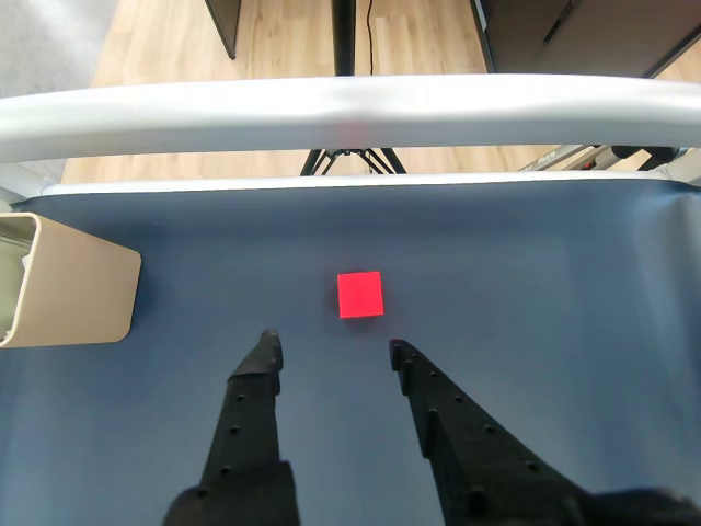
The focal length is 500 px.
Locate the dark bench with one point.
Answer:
[570,284]

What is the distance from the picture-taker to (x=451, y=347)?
0.279 metres

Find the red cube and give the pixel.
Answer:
[359,295]
